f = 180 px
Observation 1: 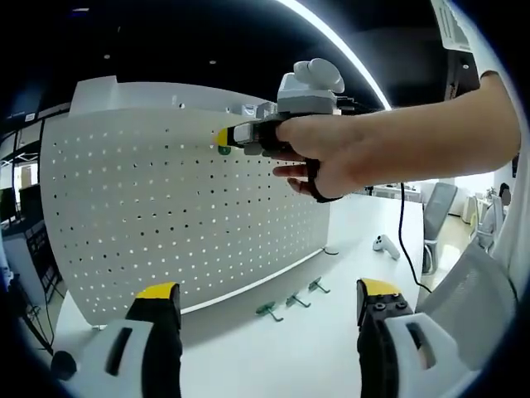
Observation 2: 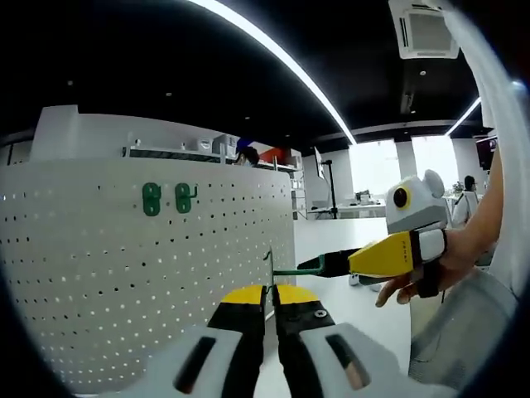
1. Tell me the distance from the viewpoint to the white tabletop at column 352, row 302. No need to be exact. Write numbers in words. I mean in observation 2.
Thirty-eight centimetres.
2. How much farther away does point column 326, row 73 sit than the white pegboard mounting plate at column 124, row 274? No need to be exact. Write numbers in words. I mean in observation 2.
Two hundred seven centimetres.
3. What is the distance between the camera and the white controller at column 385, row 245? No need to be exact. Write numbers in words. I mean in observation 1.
Forty-nine centimetres.
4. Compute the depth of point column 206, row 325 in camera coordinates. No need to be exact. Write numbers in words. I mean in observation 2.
Twenty-four centimetres.
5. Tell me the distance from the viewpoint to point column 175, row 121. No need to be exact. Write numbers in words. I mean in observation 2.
Two hundred fifty-two centimetres.
